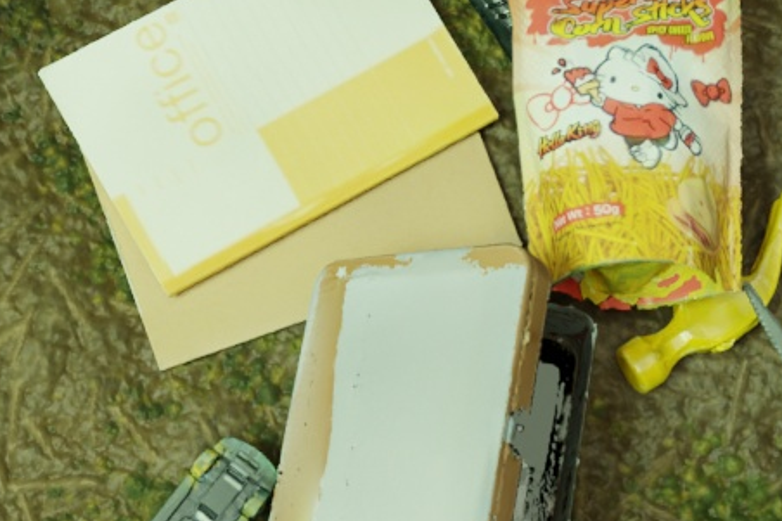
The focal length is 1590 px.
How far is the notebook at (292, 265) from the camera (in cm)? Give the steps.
Opposite edges: (128, 285), (489, 157)
Actual size ≈ 20.8 cm
Size in pixels = √((489 − 128)² + (285 − 157)²) = 383 px
Depth = focal length × actual size ÷ size in pixels = 1590 × 20.8 ÷ 383 = 86.3 cm
